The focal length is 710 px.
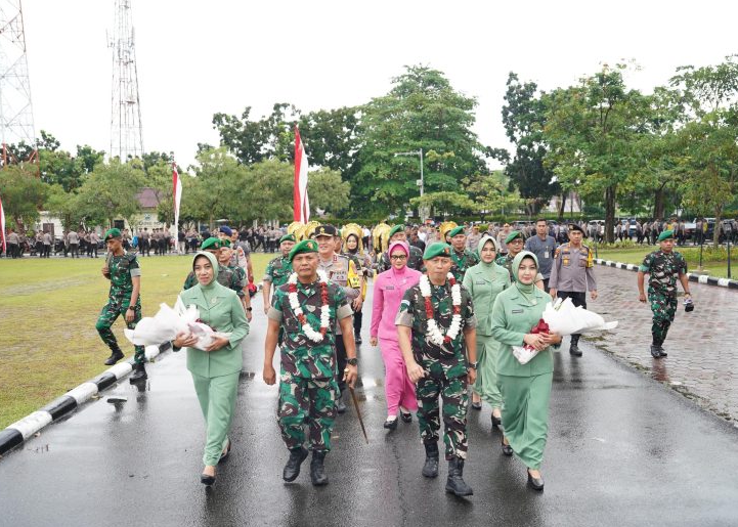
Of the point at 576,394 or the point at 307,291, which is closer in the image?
the point at 307,291

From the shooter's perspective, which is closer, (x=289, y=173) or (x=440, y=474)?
(x=440, y=474)

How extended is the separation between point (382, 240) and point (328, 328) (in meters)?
8.46

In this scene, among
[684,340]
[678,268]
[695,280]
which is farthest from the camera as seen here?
[695,280]

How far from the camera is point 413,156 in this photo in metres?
55.6

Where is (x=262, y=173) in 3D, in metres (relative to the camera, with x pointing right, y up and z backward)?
(-7.29, 6.16, -48.81)

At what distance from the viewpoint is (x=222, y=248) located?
822cm

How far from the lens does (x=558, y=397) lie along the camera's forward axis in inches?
313

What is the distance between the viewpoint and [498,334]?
5525mm

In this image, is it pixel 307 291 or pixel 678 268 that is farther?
pixel 678 268

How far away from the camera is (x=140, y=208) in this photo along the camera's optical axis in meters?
51.6

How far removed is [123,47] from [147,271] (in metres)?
30.4

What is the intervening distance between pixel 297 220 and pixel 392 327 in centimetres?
962

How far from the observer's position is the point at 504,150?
63.4 metres

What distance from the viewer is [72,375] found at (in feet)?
30.2

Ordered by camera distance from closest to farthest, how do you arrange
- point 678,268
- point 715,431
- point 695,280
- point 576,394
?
point 715,431 → point 576,394 → point 678,268 → point 695,280

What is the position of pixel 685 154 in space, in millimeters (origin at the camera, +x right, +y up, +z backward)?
(11545, 3999, -26147)

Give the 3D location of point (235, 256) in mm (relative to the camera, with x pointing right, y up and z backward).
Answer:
(-2070, 112, -11089)

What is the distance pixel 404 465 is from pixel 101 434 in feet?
10.1

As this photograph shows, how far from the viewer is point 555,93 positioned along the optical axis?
3921cm

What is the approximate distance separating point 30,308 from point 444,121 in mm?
43131

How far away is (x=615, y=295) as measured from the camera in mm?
17836

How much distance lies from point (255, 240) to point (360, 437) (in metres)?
40.5
